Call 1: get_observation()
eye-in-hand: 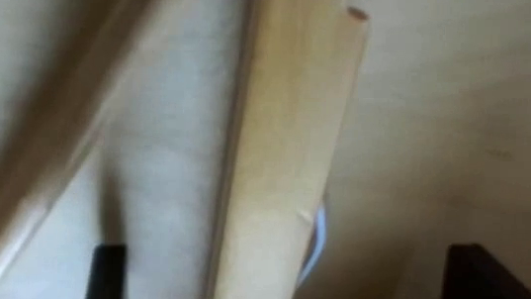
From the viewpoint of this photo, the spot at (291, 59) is 13.3 cm away.
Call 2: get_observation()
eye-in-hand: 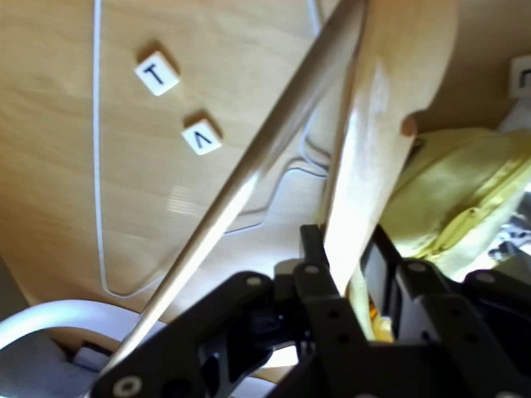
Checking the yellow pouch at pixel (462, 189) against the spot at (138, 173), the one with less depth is the yellow pouch at pixel (462, 189).
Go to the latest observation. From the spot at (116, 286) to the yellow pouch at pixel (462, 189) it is 32.8 cm.
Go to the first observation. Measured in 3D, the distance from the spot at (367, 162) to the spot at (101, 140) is 5.7 cm.
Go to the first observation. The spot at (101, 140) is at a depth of 14.6 cm.
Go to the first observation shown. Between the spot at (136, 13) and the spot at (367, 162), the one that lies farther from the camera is the spot at (367, 162).
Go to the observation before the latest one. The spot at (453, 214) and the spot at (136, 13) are 8.4 cm apart.
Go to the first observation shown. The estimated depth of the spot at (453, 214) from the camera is 16.9 cm.
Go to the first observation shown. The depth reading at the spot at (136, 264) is 16.2 cm.
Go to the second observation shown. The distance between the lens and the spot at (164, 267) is 35.7 cm.
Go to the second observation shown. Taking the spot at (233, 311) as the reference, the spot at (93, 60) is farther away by 12.9 cm.
